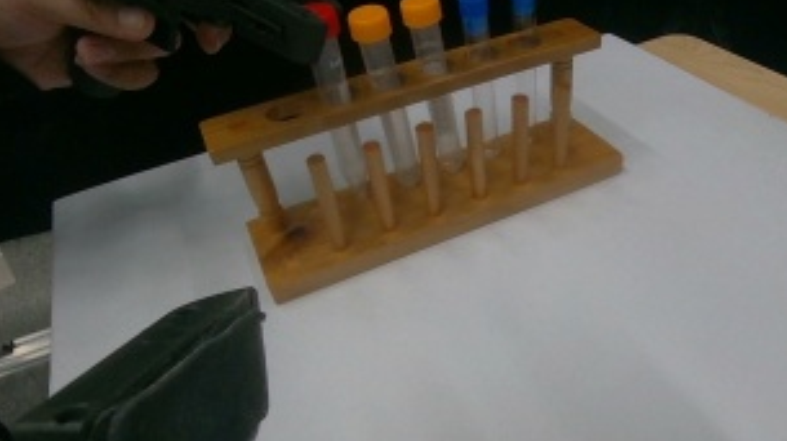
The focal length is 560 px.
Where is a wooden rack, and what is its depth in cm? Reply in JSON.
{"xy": [326, 238], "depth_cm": 33.3}
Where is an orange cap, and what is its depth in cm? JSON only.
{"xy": [367, 19], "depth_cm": 28.4}
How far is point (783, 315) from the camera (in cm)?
28.5
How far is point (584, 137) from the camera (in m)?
0.392
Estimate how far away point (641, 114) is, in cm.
44.0
